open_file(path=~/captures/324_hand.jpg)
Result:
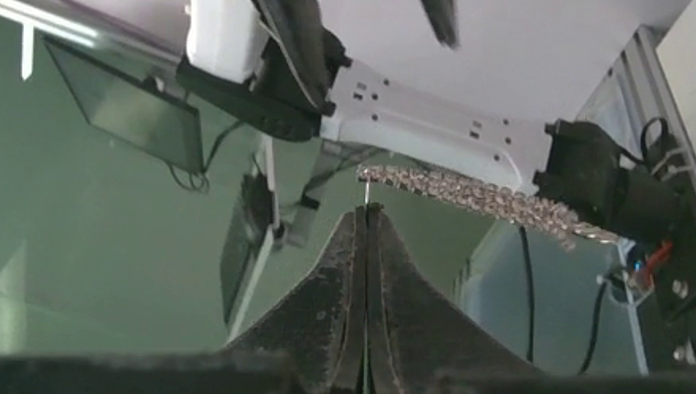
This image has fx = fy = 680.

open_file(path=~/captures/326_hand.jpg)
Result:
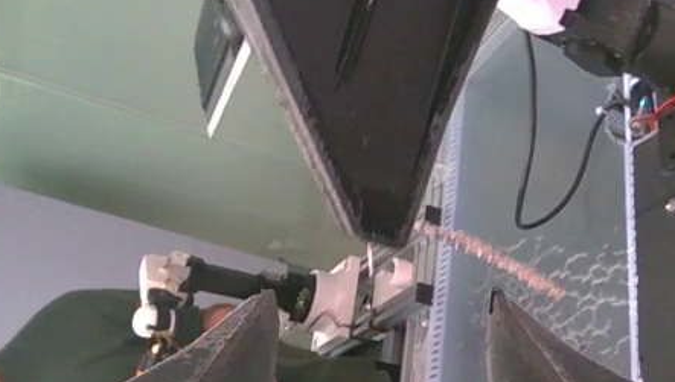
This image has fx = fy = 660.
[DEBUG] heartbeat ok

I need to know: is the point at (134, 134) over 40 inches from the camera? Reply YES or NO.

YES.

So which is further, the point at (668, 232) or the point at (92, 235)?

The point at (92, 235).

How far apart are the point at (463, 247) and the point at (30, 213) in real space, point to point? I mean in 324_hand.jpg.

36.9 inches.

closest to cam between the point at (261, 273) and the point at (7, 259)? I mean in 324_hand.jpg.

The point at (261, 273).

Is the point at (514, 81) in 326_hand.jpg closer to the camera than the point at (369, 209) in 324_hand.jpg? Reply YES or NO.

NO.

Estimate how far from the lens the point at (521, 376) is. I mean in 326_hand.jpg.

4.4 inches.

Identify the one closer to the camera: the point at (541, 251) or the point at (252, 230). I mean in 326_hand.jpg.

The point at (541, 251).

